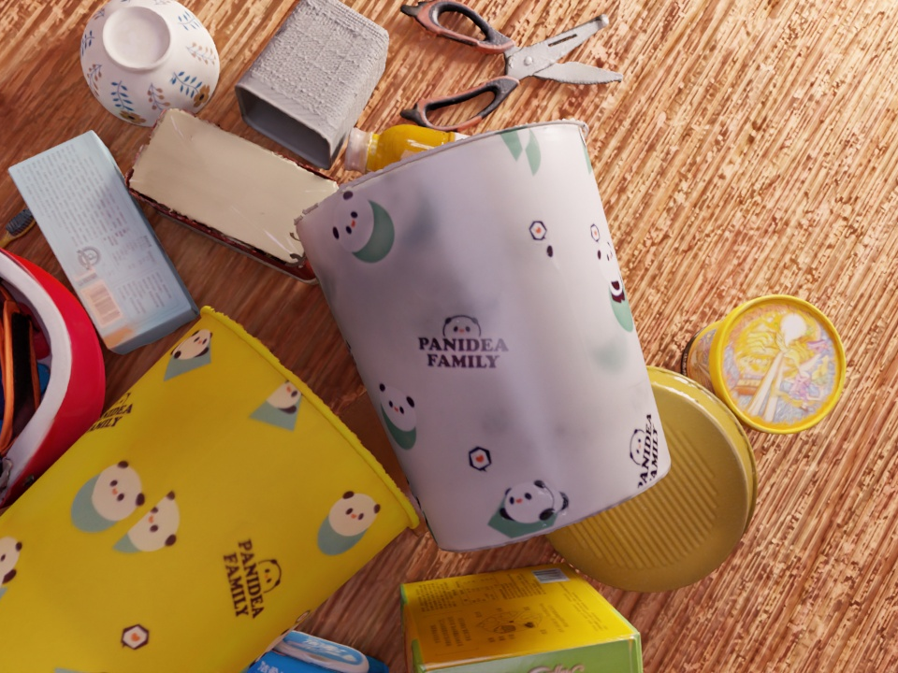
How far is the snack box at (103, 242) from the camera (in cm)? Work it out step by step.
Opposite edges: (51, 147), (158, 339)
Actual span ~ 18.5 cm
Apparent span = sqrt((158 - 51)**2 + (339 - 147)**2) = 220 px
Focal length ~ 860 px
Distance from the camera = focal length * actual span / apparent span = 860 * 18.5 / 220 = 72.3 cm
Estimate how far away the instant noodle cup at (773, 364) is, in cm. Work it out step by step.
Opposite edges: (704, 327), (819, 422)
Actual span ~ 13.4 cm
Apparent span = sqrt((819 - 704)**2 + (422 - 327)**2) = 149 px
Distance from the camera = focal length * actual span / apparent span = 860 * 13.4 / 149 = 77.3 cm
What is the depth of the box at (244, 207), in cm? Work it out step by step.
Opposite edges: (128, 185), (315, 274)
Actual span ~ 17.2 cm
Apparent span = sqrt((315 - 128)**2 + (274 - 185)**2) = 207 px
Distance from the camera = focal length * actual span / apparent span = 860 * 17.2 / 207 = 71.5 cm
